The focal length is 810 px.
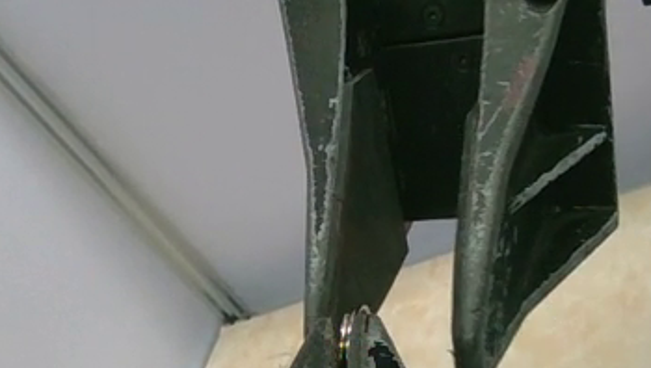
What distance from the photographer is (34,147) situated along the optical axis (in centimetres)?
97.0

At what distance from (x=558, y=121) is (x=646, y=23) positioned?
0.632 m

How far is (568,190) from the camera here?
0.198m

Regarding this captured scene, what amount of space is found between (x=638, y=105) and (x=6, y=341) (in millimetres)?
703

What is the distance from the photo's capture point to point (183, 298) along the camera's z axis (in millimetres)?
1079

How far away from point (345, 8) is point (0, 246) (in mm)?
793

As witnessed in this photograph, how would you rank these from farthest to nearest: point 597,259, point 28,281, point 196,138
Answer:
point 196,138 → point 28,281 → point 597,259

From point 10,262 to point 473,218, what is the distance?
2.723 feet

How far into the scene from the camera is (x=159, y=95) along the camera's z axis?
0.944 metres

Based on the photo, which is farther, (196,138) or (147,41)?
(196,138)

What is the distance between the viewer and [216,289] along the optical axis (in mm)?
1114

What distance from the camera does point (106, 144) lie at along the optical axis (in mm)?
1007

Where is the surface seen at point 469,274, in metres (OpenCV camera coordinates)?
(0.027, 0.017, 0.149)

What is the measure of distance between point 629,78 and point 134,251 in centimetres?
62.9

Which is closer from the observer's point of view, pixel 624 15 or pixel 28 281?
pixel 624 15

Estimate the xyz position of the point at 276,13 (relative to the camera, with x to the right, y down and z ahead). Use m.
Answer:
(-0.050, -0.175, 0.846)

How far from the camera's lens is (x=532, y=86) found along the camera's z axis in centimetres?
16.4

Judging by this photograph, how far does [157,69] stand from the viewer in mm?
923

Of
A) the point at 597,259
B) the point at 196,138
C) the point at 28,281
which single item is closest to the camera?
the point at 597,259

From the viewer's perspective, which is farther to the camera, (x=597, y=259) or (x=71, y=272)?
(x=71, y=272)

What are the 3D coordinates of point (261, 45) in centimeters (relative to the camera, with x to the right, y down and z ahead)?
(-6.8, -14.7, 87.0)

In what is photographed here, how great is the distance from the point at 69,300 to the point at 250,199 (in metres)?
0.245

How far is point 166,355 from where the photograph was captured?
1020mm
